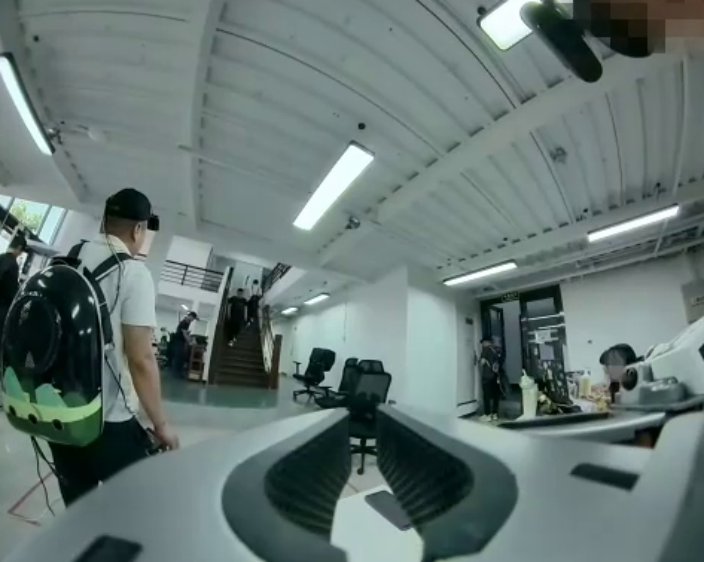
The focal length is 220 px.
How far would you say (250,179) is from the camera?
2269 mm

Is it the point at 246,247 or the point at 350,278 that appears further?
the point at 350,278

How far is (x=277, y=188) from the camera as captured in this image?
2412 mm

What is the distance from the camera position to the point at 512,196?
7.042 ft

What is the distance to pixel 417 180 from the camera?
206.8cm

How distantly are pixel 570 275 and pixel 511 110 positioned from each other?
11.848 ft

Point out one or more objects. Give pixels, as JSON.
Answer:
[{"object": "backpack", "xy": [73, 345]}]

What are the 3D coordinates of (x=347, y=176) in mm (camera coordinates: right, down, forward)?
(-39, -810, 1659)

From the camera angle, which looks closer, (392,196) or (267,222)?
(392,196)

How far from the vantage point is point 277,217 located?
296.3 cm

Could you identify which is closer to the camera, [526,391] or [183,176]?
[526,391]

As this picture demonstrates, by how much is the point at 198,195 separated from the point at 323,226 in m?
1.665

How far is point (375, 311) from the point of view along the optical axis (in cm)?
415.4

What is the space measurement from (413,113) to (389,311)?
9.946 feet

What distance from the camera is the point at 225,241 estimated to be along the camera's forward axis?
123.38 inches

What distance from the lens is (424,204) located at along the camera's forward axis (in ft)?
8.219

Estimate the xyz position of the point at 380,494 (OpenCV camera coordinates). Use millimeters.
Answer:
(73, 599, 472)

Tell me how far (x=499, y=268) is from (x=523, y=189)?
1.173 meters
